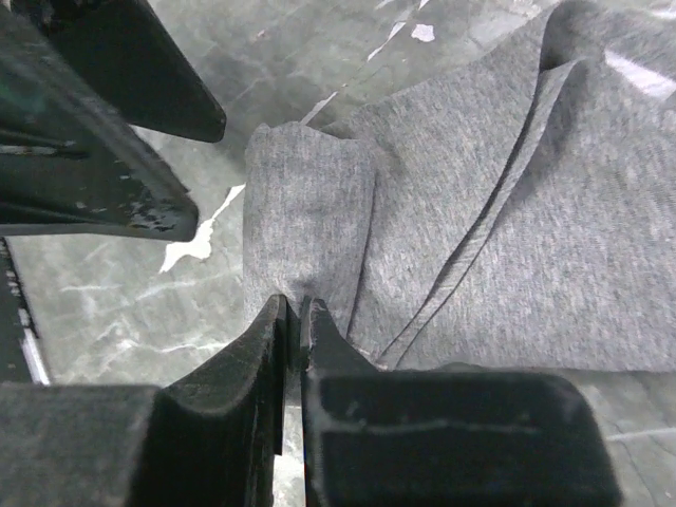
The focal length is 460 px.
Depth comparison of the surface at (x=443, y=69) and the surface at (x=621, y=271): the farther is the surface at (x=443, y=69).
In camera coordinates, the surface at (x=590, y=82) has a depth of 0.14 metres.
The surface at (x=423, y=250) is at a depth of 0.15 metres.
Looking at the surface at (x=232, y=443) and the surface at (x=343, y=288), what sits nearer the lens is the surface at (x=232, y=443).
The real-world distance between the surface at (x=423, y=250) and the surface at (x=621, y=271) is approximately 0.06 metres.
